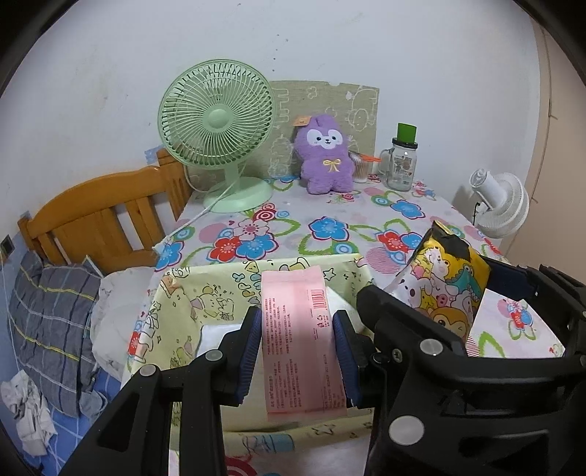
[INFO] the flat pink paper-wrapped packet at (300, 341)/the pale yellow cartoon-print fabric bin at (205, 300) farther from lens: The pale yellow cartoon-print fabric bin
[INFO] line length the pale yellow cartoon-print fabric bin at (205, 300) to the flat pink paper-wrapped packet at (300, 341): 6 inches
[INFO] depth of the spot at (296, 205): 19 inches
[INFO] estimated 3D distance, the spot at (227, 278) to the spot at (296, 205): 13 inches
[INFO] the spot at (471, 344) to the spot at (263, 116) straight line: 20 inches
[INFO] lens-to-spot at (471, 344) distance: 9 inches
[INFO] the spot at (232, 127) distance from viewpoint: 13 inches
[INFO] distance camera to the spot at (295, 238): 16 inches
